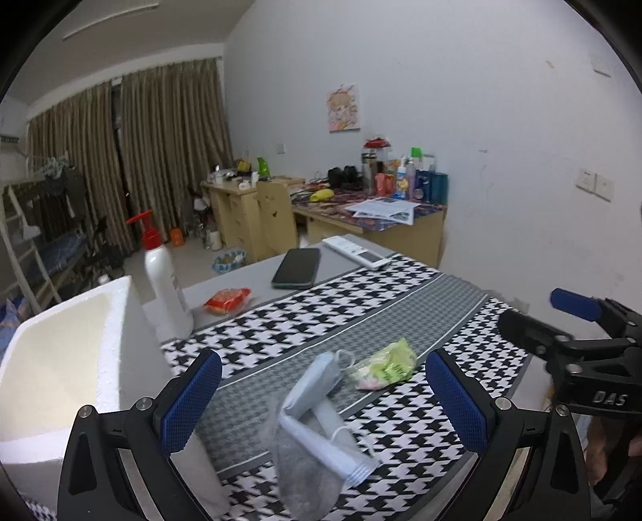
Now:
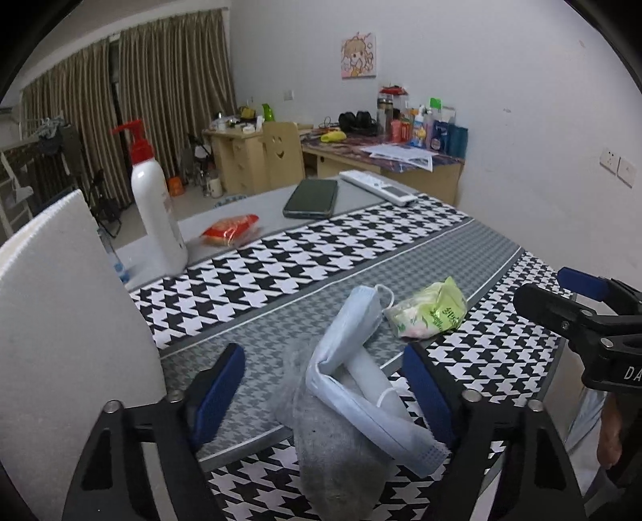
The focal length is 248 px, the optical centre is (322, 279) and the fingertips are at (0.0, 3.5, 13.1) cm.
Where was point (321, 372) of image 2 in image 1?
[288, 415]
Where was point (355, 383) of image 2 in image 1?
[318, 423]
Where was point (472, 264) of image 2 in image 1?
[433, 321]
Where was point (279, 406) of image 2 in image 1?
[264, 438]
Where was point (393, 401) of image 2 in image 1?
[344, 436]
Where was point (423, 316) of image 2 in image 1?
[374, 373]
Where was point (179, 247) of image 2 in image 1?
[187, 317]
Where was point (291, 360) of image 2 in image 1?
[274, 406]
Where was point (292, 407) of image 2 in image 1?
[272, 438]
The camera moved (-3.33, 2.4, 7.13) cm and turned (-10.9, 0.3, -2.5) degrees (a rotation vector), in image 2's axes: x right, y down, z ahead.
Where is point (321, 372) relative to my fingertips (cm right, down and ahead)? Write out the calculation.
Match in image 1: (288, 415)
Lens distortion: too large to triangulate
Estimated depth ≈ 12.5 cm
Right of the camera ≈ -0.1 cm
Down from the camera ≈ 5.0 cm
Offset = (right, down, depth) - fingertips = (-0.1, 5.0, 12.5) - (0.0, 3.5, 13.1) = (-0.1, 1.5, -0.6) cm
Between the fingers? maybe
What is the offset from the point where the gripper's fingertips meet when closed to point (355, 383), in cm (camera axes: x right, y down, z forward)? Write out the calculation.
Match in image 1: (318, 423)
Lens distortion: too large to triangulate
Estimated depth ≈ 16.3 cm
Right of the camera ≈ 2.3 cm
Down from the camera ≈ 7.4 cm
Offset = (right, down, depth) - fingertips = (2.3, 7.4, 16.3) - (0.0, 3.5, 13.1) = (2.3, 3.9, 3.2) cm
Between the fingers? no
